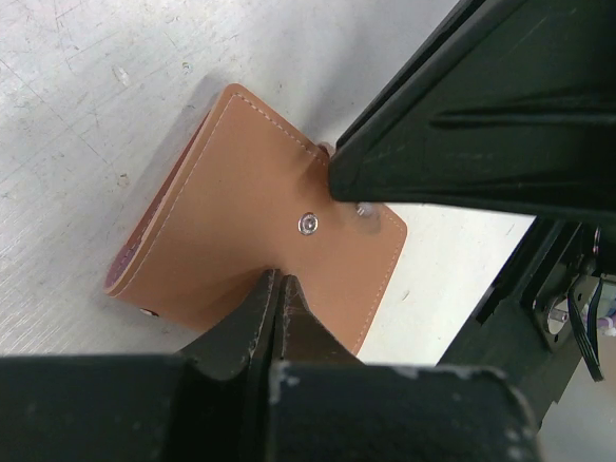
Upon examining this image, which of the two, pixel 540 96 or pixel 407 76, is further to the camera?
pixel 407 76

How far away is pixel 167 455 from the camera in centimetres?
3.4

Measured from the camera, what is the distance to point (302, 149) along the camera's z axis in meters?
0.148

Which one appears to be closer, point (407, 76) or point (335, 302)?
point (407, 76)

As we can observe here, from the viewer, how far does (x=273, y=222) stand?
5.74 inches

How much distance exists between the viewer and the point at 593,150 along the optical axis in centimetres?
10.4

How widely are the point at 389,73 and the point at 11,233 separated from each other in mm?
159

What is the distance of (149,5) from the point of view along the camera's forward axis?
0.127 meters

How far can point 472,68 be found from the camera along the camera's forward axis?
0.333 feet

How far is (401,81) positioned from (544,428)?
1.121 feet

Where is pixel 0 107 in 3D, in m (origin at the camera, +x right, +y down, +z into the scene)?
(-0.084, -0.034, 0.110)

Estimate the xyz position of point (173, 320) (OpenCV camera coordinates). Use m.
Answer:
(-0.043, 0.029, 0.132)

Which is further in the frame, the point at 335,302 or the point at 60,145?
the point at 335,302

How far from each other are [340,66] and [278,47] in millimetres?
30

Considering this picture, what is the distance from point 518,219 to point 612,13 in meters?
0.195

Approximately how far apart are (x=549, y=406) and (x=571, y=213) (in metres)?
0.301

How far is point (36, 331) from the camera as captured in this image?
4.83 inches

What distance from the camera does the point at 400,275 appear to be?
213 mm

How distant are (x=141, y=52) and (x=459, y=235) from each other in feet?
0.606

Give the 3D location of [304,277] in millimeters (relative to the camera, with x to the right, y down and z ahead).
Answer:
(-1, 18, 157)

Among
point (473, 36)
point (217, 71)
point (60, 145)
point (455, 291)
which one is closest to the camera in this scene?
point (473, 36)

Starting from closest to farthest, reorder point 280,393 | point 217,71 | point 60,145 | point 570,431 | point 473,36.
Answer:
point 280,393 → point 473,36 → point 60,145 → point 217,71 → point 570,431

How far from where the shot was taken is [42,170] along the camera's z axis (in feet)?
0.386
